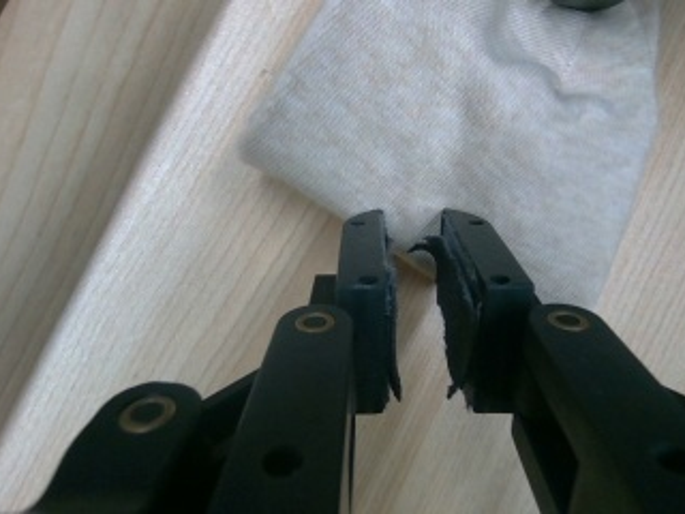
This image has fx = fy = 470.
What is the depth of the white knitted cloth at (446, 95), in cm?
10.8
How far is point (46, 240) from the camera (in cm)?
11.0
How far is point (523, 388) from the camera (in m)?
0.076
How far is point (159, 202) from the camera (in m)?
0.113
